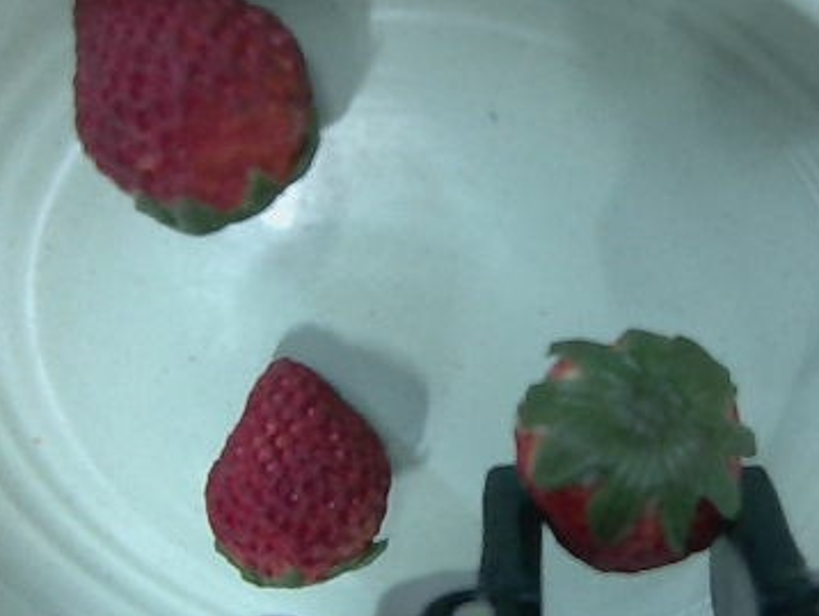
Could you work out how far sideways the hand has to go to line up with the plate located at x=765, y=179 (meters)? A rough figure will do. Right: 0.02 m
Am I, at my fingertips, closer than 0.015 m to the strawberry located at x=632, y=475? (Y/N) N
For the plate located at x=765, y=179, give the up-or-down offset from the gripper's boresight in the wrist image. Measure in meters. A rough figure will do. Up: 0.05 m
